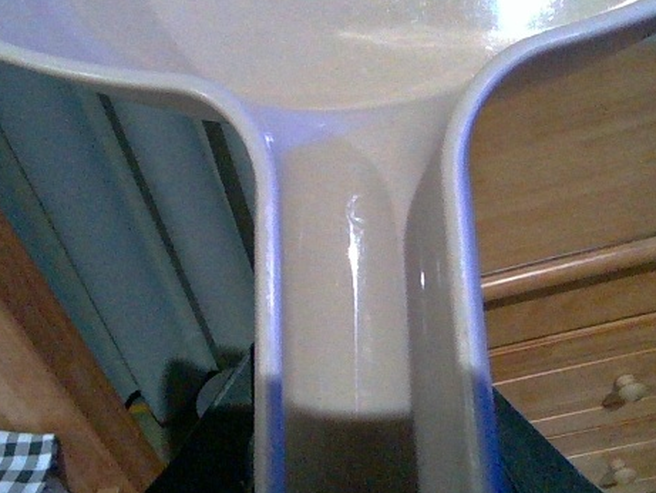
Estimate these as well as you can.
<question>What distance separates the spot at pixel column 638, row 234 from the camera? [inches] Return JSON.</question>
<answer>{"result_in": 18.8}</answer>
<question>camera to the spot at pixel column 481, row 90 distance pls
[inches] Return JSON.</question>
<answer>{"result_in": 2.9}</answer>
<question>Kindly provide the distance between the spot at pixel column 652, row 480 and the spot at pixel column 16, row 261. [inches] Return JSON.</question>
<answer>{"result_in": 27.8}</answer>
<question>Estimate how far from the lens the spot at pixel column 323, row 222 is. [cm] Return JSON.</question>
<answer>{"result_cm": 9.4}</answer>
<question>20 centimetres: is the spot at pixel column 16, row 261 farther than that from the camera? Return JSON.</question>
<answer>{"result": true}</answer>
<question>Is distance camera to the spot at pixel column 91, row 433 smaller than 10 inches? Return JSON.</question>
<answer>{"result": false}</answer>
